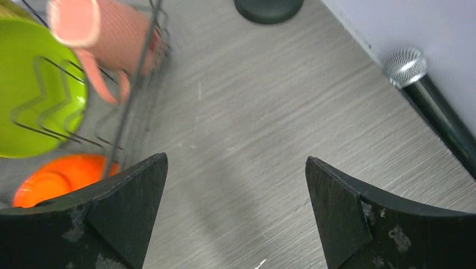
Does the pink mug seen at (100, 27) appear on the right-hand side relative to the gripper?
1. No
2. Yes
1
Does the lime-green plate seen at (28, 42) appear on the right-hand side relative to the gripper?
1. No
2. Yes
1
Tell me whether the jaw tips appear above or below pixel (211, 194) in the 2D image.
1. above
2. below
1
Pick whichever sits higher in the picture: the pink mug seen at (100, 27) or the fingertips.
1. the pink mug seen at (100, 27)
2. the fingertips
1
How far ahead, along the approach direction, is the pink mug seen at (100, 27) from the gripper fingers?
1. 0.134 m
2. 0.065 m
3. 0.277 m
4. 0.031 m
1
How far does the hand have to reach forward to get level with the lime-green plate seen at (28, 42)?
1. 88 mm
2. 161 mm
2
